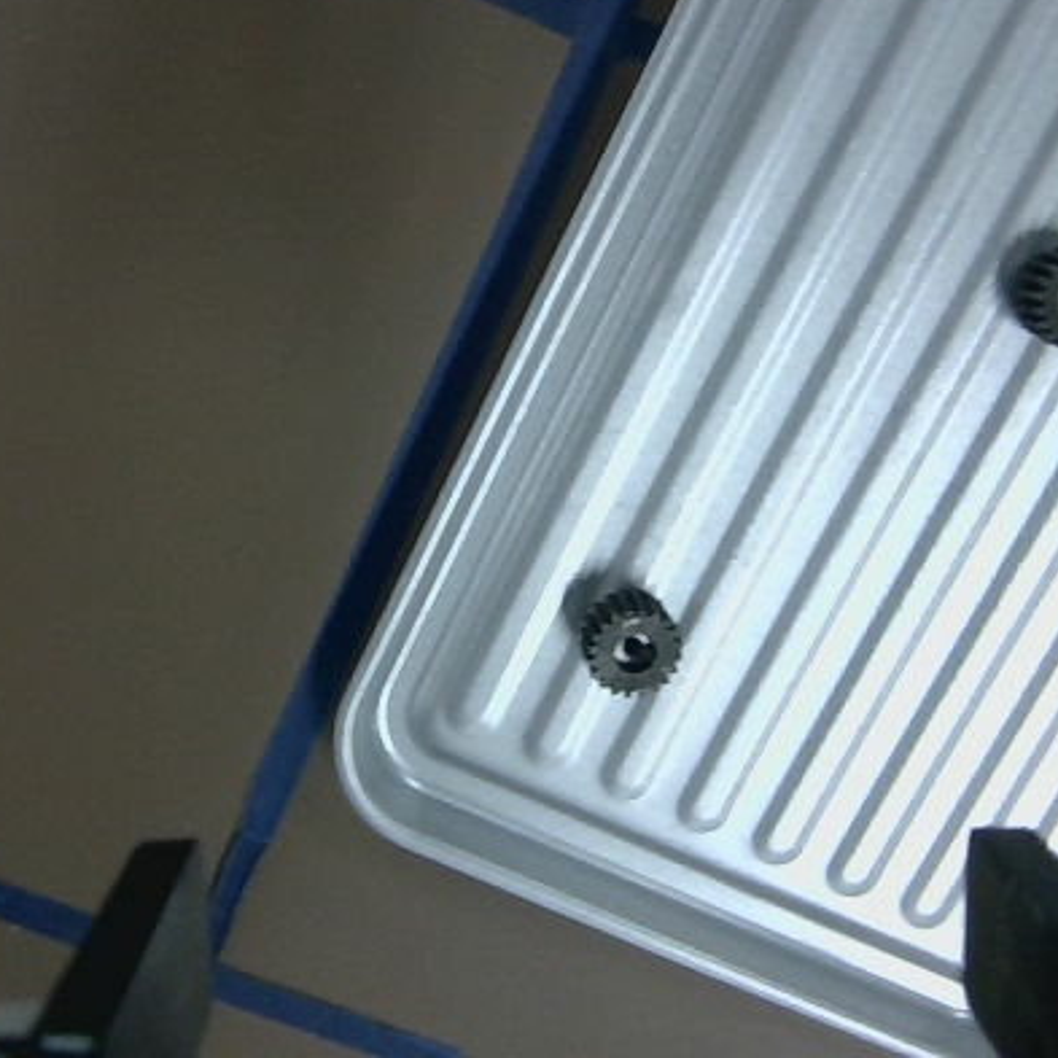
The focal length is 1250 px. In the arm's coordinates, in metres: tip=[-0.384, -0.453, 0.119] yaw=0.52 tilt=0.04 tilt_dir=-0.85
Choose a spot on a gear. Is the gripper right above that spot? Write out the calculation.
Gear: pixel (631, 642)
Going straight down, the gripper lands at: (534, 584)
Gap right in the image ≈ 0.021 m
Gap up in the image ≈ -0.011 m
Image right, in the arm's axes = (cos(yaw), sin(yaw)) = (cos(0.52), sin(0.52)) = (0.868, 0.497)
Image up, in the arm's axes = (-sin(yaw), cos(yaw)) = (-0.497, 0.868)
Move = gap right · image right + gap up · image up = 0.021 · (0.868, 0.497) + (-0.011) · (-0.497, 0.868) = (0.024, 0.001) m
Target = tip + move = (-0.384, -0.453) + (0.024, 0.001) = (-0.360, -0.452) m
Length of the move = √(0.024² + 0.001²) = 0.024 m
Lined up (within 0.02 m)? 0.024 ≥ 0.02, so no
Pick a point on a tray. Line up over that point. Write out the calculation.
Tray: pixel (992, 574)
Going straight down, the gripper lands at: (534, 584)
Gap right in the image ≈ 0.104 m
Gap up in the image ≈ 0.000 m
Image right, in the arm's axes = (cos(yaw), sin(yaw)) = (cos(0.52), sin(0.52)) = (0.868, 0.497)
Image up, in the arm's axes = (-sin(yaw), cos(yaw)) = (-0.497, 0.868)
Move = gap right · image right + gap up · image up = 0.104 · (0.868, 0.497) + 0.000 · (-0.497, 0.868) = (0.090, 0.052) m
Target = tip + move = (-0.384, -0.453) + (0.090, 0.052) = (-0.294, -0.401) m
Length of the move = √(0.090² + 0.052²) = 0.104 m
Already lined up (within 0.02 m)? 0.104 ≥ 0.02, so no
